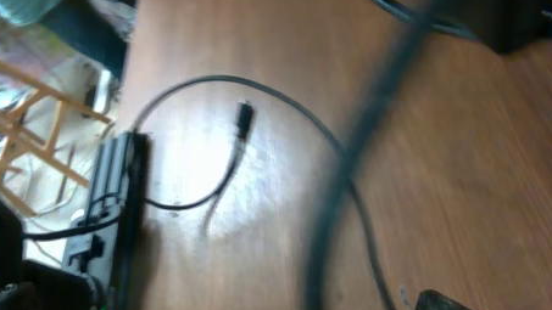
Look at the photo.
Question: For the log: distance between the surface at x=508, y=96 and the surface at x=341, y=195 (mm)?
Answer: 125

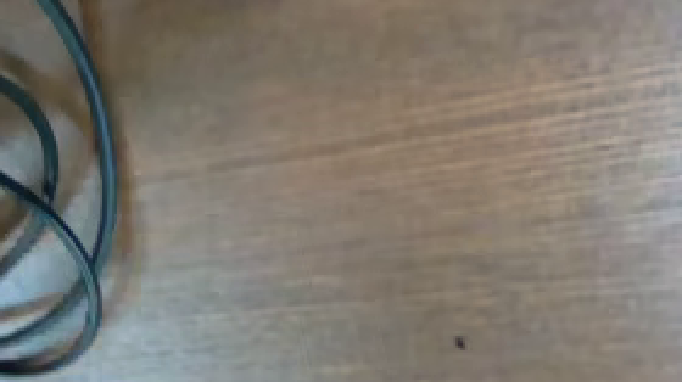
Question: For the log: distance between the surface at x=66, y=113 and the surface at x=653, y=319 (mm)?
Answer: 151

